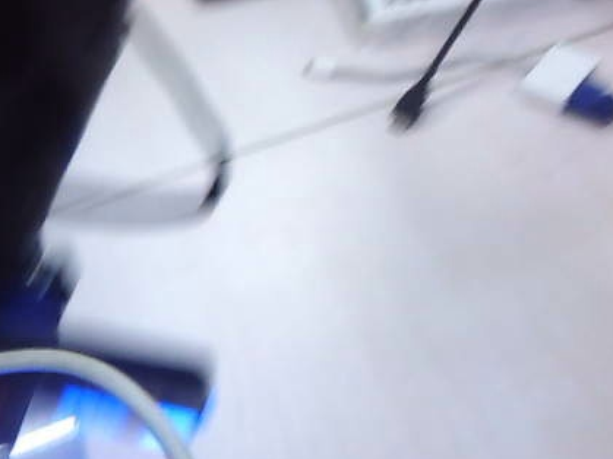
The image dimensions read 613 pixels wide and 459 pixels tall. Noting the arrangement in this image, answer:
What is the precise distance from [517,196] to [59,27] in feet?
1.344

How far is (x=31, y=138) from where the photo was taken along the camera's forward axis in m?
0.172

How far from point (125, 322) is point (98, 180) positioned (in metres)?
0.139

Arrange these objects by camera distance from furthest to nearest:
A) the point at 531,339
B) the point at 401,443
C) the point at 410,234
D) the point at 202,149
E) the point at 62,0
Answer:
the point at 202,149
the point at 410,234
the point at 531,339
the point at 401,443
the point at 62,0

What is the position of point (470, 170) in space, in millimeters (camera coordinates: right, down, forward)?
(129, -46, 533)

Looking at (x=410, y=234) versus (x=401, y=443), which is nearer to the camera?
(x=401, y=443)

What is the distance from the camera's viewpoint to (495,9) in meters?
0.626

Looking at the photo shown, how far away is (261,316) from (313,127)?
18.4cm

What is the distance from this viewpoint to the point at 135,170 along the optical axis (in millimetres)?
549

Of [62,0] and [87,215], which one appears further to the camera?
[87,215]

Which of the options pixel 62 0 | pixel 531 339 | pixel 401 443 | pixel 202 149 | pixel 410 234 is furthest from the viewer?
pixel 202 149

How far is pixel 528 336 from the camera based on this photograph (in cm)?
44.7

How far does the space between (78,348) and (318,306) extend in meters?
0.324

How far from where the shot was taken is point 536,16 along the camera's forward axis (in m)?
0.632

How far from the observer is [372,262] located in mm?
487

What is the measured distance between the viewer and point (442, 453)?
405 mm

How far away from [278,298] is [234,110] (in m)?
0.195

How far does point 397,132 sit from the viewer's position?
0.559 metres

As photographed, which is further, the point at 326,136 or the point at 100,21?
the point at 326,136

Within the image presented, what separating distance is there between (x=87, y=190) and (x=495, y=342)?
1.102 feet

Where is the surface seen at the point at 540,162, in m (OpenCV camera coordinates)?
(0.183, -0.052, 0.533)

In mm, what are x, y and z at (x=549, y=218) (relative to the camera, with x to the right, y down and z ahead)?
(179, -8, 502)

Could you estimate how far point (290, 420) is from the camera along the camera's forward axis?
420 millimetres
